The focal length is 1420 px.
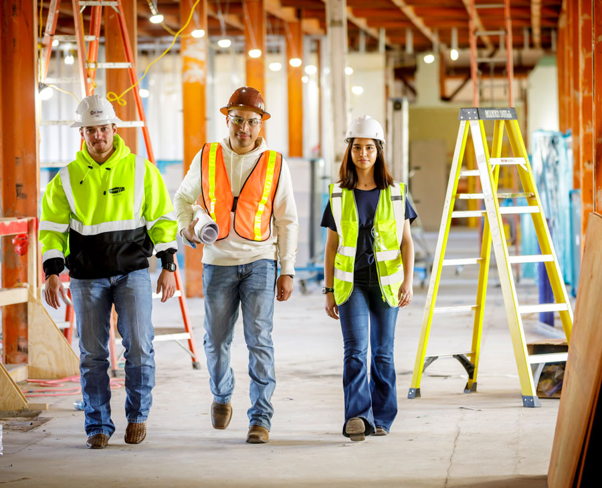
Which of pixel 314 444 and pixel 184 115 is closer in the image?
pixel 314 444

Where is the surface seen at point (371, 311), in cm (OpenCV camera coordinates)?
(39, 37, 788)

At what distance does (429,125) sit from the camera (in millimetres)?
47545

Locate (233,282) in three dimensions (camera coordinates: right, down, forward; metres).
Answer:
(-0.38, 0.21, 7.90)

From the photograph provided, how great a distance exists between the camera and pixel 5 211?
11515 millimetres

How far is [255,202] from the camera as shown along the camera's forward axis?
26.1 ft

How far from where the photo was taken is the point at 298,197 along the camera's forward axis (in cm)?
2387

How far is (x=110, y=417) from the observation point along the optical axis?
876cm

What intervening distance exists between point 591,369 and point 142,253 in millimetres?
2970

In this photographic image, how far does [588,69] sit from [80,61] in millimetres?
5228

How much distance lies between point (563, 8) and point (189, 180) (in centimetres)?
2083

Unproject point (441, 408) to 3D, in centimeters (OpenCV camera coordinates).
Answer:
(92, 107, 928)

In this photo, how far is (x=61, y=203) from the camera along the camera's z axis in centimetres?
770

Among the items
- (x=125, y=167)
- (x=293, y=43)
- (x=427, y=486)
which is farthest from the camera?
(x=293, y=43)

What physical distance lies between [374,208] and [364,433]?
49.3 inches

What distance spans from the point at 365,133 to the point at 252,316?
3.90 ft

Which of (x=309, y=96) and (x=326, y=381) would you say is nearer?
(x=326, y=381)

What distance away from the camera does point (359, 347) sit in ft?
25.2

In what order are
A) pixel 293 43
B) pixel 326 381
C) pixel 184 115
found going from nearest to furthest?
pixel 326 381 < pixel 184 115 < pixel 293 43

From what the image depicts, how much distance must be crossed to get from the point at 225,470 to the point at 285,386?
3.63m

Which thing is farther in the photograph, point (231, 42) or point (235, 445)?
point (231, 42)

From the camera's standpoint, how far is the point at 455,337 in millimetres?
14279

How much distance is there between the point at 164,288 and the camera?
7.88 metres
